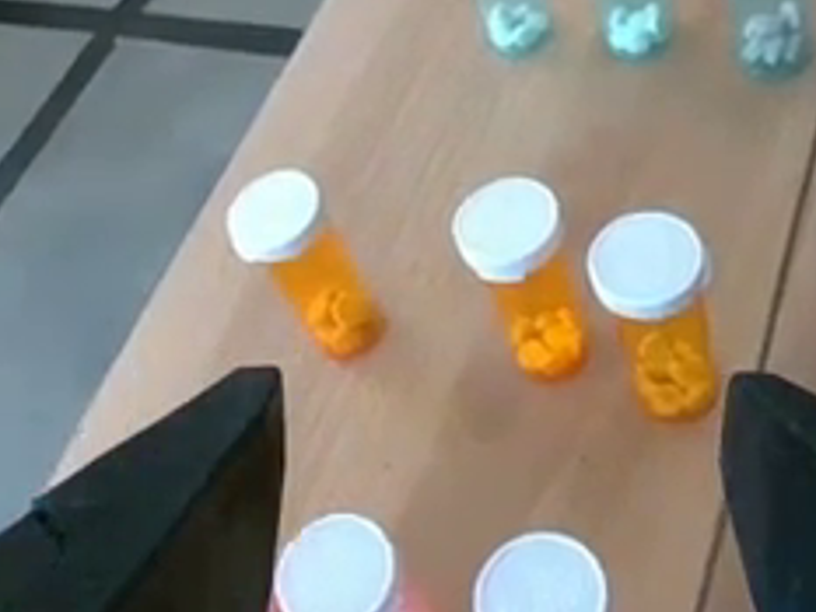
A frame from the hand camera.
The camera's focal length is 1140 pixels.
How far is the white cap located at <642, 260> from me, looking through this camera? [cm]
26.2
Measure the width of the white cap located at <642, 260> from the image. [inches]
1.0
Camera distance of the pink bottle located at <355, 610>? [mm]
233
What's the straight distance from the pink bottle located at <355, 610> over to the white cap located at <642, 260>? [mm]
101
